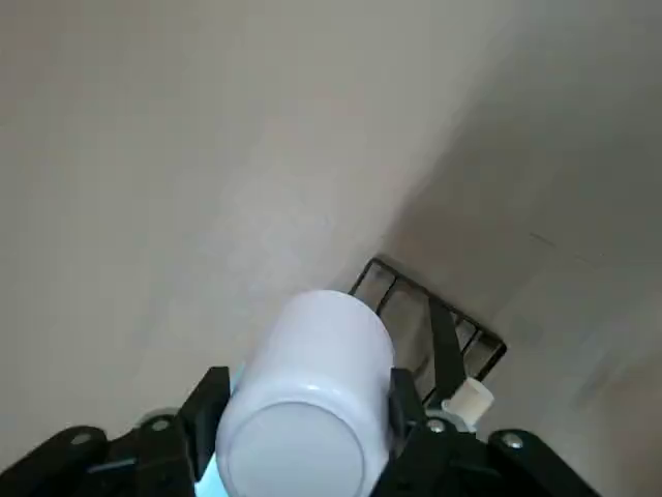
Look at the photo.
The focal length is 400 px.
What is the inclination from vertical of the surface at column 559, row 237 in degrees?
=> 90
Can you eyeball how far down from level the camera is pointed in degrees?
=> 77
